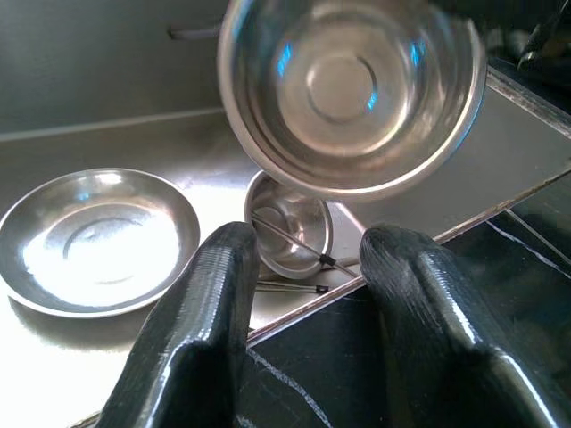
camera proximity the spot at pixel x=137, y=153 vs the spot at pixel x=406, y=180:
the spot at pixel x=406, y=180
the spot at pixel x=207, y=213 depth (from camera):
42.9 centimeters
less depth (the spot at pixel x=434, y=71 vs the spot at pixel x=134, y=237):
the spot at pixel x=434, y=71
